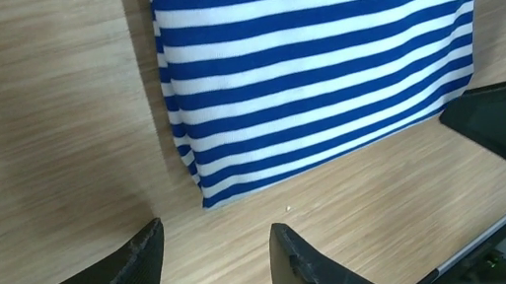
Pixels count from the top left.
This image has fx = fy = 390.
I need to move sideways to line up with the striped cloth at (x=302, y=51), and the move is 0.028 m to the right.
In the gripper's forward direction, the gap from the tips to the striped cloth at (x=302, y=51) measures 0.033 m.
